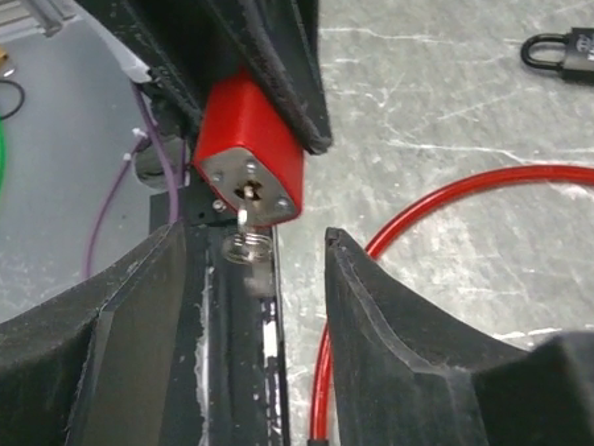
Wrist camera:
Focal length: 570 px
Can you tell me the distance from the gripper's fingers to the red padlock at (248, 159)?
2 cm

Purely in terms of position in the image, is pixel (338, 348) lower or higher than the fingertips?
lower

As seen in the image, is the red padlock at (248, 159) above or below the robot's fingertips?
above

